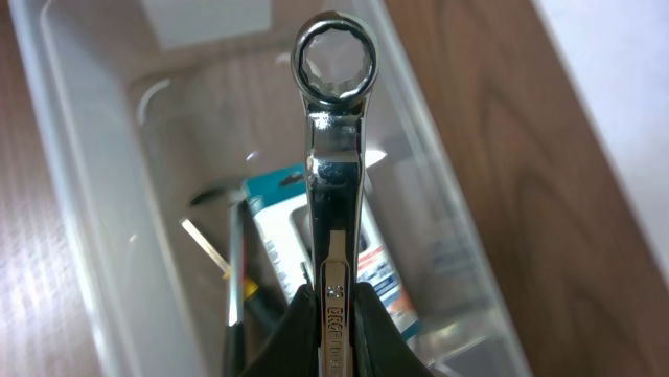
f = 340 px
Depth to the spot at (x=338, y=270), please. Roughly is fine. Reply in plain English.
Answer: The camera is separated from the spot at (x=338, y=270) by 8 cm.
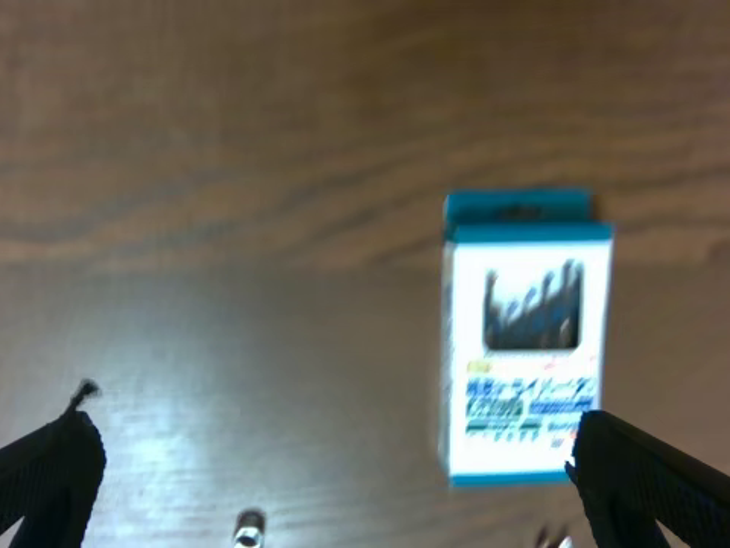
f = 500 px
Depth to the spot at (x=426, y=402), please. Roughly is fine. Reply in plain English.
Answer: The camera is separated from the spot at (x=426, y=402) by 27 cm.
